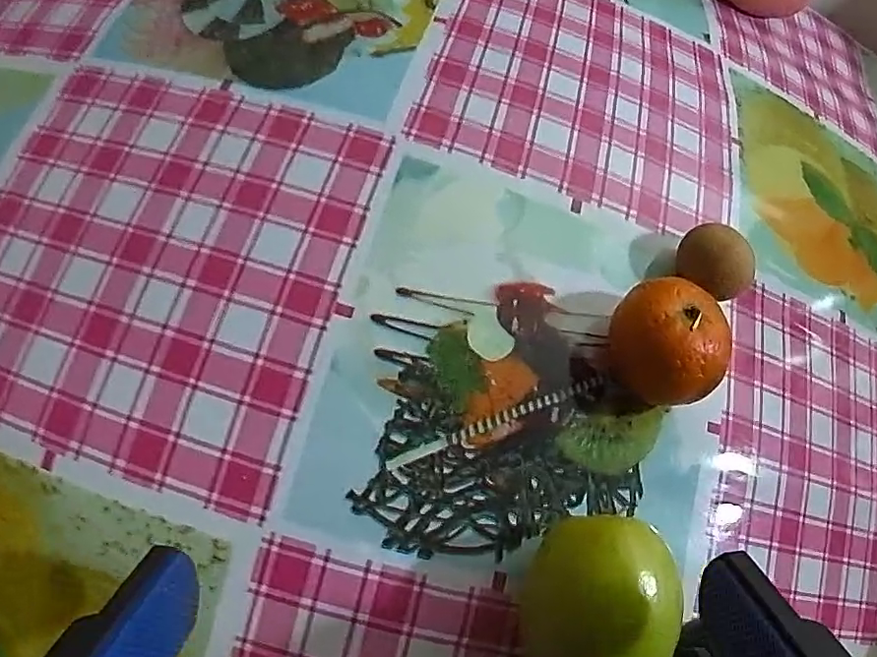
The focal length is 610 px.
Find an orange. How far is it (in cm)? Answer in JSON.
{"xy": [670, 340], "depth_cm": 15.0}
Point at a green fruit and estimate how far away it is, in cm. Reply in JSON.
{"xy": [599, 593], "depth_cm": 12.0}
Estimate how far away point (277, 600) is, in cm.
13.7
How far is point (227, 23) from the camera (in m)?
0.182
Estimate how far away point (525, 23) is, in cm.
21.0
